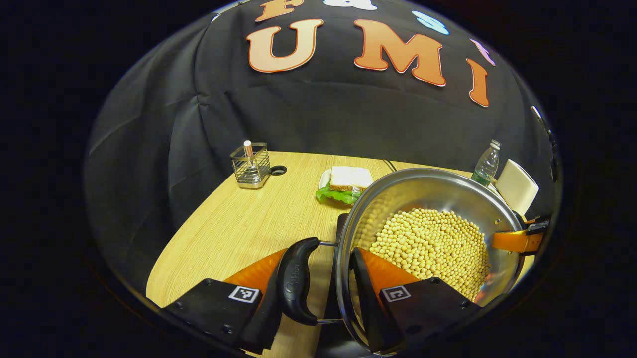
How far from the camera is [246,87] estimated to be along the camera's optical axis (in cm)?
47.8

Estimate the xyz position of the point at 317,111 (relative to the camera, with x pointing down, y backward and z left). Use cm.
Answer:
(-27.0, -50.9, 0.3)

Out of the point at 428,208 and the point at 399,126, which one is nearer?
the point at 428,208

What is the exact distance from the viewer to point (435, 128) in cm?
43.2

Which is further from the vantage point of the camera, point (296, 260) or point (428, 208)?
point (428, 208)

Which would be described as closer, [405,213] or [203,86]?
[405,213]

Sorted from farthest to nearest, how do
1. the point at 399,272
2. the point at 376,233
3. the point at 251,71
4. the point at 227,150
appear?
the point at 227,150 > the point at 251,71 > the point at 376,233 > the point at 399,272

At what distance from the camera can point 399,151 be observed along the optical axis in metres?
0.536

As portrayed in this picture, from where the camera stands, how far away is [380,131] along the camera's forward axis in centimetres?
51.0

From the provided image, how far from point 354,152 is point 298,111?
27.1 centimetres

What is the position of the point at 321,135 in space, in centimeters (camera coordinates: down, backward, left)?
(-18.3, -56.7, -1.2)

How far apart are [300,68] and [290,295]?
0.604 metres

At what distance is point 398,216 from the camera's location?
0.202 m

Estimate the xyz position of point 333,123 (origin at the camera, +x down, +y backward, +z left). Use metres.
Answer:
(-0.225, -0.528, -0.055)

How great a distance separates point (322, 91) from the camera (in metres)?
0.458

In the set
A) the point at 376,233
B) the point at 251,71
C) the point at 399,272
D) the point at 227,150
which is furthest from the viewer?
the point at 227,150

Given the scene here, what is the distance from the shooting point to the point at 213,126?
0.595m

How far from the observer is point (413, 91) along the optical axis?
375 mm

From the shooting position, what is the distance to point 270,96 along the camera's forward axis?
0.493 m

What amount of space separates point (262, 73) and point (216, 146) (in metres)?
0.466

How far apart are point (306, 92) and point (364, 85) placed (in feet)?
0.648

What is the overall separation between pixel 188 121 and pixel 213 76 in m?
0.261

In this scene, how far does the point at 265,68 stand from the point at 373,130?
1.560 feet
